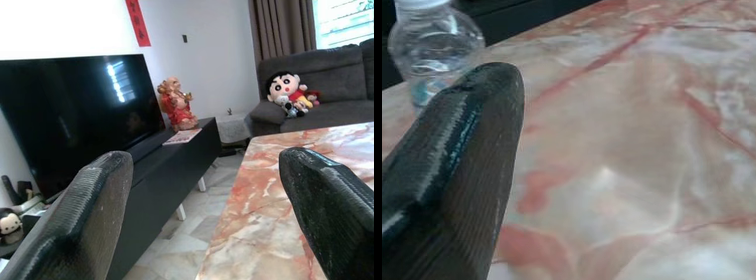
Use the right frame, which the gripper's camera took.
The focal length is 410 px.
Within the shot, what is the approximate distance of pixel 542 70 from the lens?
0.415 metres

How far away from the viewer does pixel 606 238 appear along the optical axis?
0.230 metres

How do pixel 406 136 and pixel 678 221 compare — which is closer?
pixel 406 136

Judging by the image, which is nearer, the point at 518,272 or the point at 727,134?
the point at 518,272

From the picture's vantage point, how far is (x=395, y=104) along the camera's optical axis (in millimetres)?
393

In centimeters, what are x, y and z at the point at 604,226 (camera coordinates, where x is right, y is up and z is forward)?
(2.0, -4.9, 23.7)

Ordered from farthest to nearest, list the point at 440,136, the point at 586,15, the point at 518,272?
the point at 586,15, the point at 518,272, the point at 440,136

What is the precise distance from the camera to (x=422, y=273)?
2.55 inches

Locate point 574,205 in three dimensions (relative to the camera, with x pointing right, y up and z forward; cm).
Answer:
(0.4, -4.0, 25.4)

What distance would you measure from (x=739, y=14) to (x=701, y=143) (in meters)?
0.291

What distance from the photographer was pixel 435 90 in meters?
0.243

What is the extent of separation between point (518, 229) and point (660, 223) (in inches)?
3.19

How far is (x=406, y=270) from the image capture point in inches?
2.43

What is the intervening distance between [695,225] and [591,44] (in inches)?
11.13

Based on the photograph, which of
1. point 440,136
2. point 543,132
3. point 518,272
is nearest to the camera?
point 440,136

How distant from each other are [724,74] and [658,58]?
2.80 inches

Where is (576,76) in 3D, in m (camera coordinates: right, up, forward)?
(0.007, 0.061, 0.396)

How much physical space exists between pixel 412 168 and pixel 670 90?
316 mm

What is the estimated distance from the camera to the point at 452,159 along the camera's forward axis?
0.064 metres

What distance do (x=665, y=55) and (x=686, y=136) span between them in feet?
0.476

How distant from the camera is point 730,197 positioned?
242mm

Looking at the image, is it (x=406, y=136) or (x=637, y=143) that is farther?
(x=637, y=143)

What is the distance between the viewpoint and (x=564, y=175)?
27.9 centimetres
